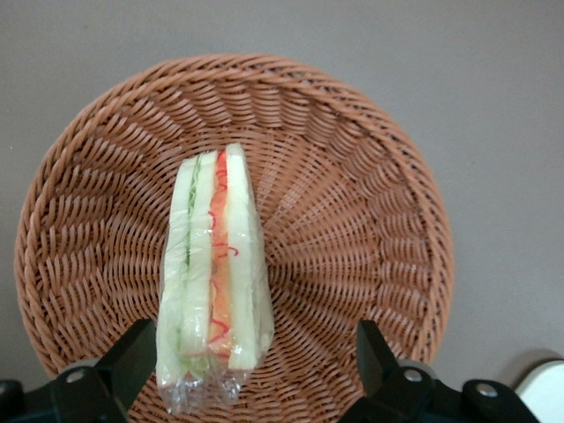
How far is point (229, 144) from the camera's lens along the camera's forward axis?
23.6 centimetres

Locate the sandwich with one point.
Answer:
(213, 282)

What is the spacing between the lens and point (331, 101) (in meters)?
0.211

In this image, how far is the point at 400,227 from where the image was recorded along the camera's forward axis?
0.247 metres

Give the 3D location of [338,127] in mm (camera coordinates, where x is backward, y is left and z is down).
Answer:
(-229, -36, -60)

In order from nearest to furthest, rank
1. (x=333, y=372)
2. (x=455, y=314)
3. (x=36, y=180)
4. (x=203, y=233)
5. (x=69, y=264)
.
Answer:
1. (x=203, y=233)
2. (x=36, y=180)
3. (x=69, y=264)
4. (x=333, y=372)
5. (x=455, y=314)

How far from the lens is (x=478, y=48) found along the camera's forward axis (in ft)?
0.878

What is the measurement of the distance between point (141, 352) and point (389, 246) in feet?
0.624

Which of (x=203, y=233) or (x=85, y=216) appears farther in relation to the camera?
(x=85, y=216)

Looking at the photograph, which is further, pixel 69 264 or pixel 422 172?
pixel 69 264

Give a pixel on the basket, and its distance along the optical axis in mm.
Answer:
[352,212], 267 mm

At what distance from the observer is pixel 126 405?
11.9cm

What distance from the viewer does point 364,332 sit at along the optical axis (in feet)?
0.437

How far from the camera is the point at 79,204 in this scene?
24.1 centimetres

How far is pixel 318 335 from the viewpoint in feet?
0.917

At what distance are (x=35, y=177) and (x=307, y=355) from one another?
235 millimetres

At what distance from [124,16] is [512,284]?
0.384 metres

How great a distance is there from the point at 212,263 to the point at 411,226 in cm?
13.9

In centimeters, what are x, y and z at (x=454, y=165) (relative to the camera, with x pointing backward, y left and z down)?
(-27.9, -13.9, -4.2)
